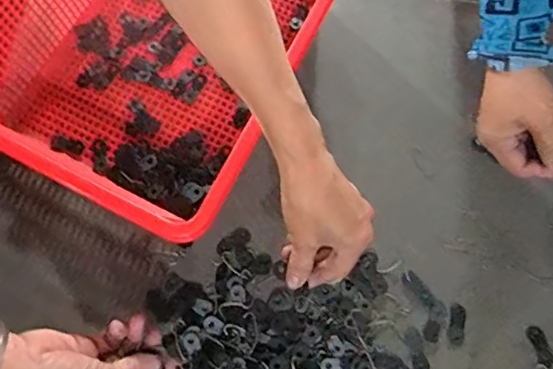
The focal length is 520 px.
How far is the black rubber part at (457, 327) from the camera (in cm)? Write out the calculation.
Opposite edges: (458, 303), (454, 346)
Actual size ≈ 4.2 cm
Apparent size = sqrt((458 - 454)^2 + (346 - 303)^2) = 43 px
Distance from the camera = focal length * actual size / apparent size = 520 * 4.2 / 43 = 50.8 cm
